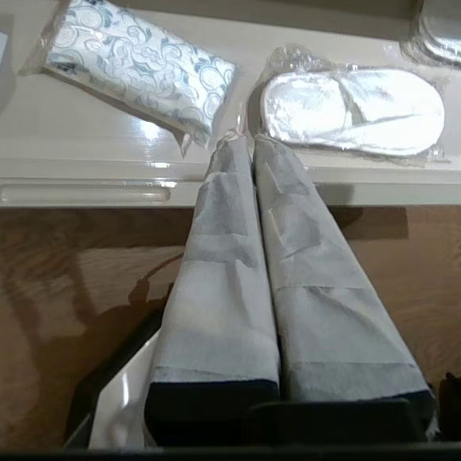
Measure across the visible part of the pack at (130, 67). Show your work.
Real span ≈ 20.3 cm
Edge pixels: (45, 26), (218, 110)
Span in the image = √((218 - 45)² + (110 - 26)²) = 192 px
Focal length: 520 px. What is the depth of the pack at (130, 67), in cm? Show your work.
Depth = focal length · real span / span in the image = 520 · 20.3 / 192 = 55.0 cm
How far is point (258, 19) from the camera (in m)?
0.655
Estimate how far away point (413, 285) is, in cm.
124.1
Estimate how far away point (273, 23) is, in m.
0.662
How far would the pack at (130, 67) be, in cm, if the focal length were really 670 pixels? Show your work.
Depth = focal length · real span / span in the image = 670 · 20.3 / 192 = 70.8 cm
